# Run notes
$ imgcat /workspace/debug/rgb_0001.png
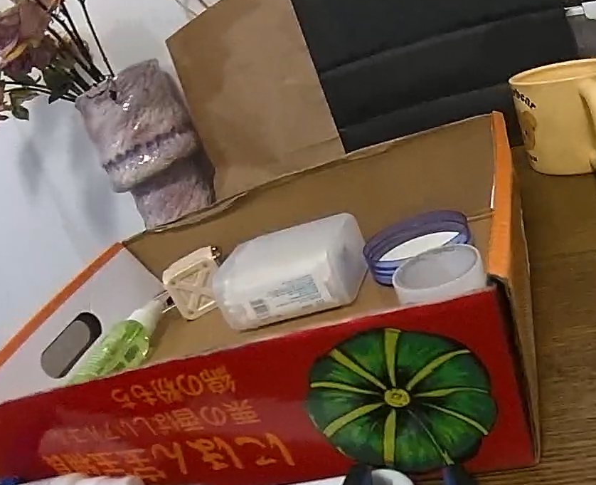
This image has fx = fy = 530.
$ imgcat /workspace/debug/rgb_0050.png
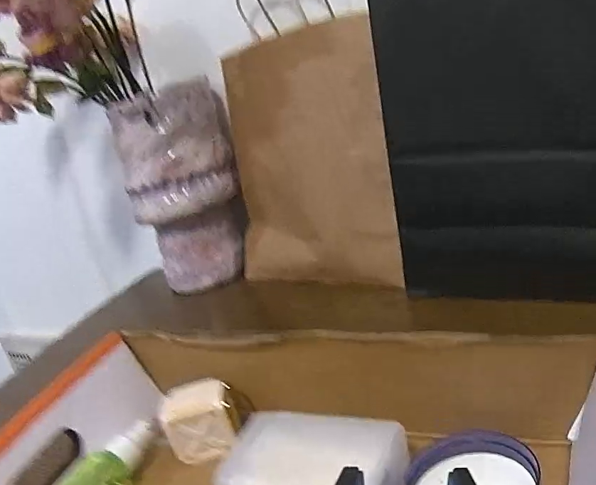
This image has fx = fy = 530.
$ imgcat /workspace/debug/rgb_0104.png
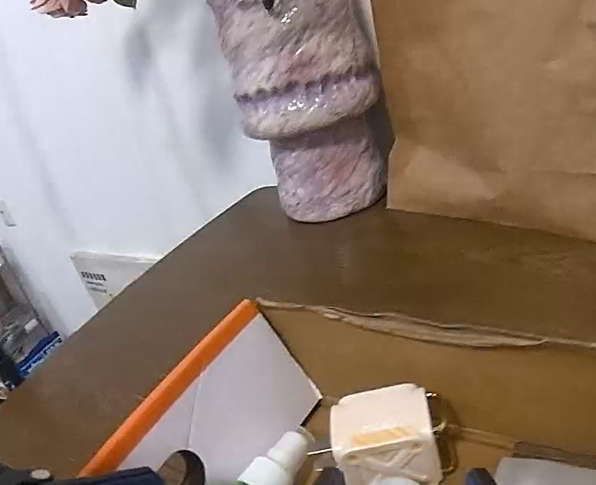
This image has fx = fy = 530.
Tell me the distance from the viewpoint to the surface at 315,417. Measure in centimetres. 27.2 centimetres
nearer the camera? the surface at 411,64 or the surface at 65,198 the surface at 411,64
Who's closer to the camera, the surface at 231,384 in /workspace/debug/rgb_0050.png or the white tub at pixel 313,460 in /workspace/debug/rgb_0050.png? the white tub at pixel 313,460 in /workspace/debug/rgb_0050.png
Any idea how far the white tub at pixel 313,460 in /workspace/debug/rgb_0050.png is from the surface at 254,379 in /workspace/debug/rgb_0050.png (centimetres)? 9.7 centimetres
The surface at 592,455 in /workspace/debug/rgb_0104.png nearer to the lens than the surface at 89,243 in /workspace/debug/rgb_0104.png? yes
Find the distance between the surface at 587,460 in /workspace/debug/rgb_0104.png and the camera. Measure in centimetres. 18.6 centimetres
